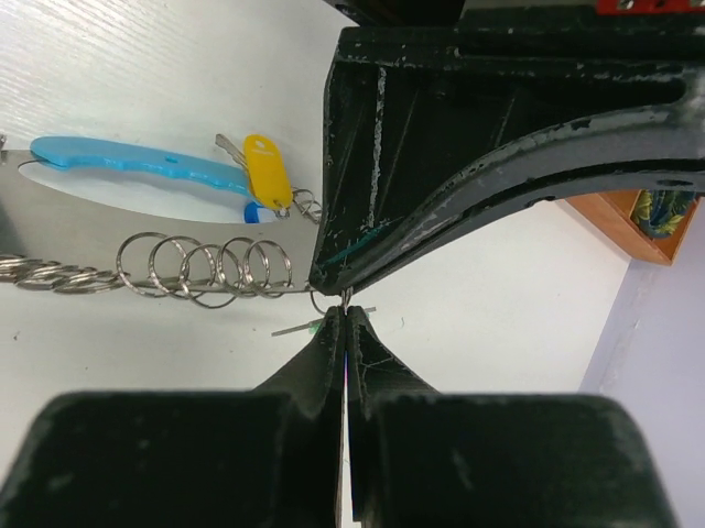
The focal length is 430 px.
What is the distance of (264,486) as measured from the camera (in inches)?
1.18

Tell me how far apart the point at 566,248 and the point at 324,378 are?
48.6cm

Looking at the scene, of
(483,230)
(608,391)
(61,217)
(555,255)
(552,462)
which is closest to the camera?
(552,462)

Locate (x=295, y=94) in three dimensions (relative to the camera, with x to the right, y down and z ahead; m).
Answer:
(-0.035, -0.107, 0.268)

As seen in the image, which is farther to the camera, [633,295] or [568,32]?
[633,295]

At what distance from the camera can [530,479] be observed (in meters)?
0.030

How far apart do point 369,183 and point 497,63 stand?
0.179ft

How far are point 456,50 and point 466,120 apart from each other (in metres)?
0.019

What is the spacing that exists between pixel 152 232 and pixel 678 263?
0.651 m

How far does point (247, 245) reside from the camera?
0.274 m

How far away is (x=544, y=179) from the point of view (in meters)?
0.108

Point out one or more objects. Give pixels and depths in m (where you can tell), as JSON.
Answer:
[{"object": "wooden compartment tray", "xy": [616, 215], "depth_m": 0.446}, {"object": "yellow-tagged key", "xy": [268, 171], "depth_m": 0.260}, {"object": "green tag", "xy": [316, 328]}]

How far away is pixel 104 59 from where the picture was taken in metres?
0.209

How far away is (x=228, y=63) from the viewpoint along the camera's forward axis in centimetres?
24.1

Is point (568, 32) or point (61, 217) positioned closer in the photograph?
point (568, 32)

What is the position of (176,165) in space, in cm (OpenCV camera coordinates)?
(-9.5, -5.4, 23.2)

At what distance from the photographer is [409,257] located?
14.1 centimetres

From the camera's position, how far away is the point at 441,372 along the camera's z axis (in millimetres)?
422
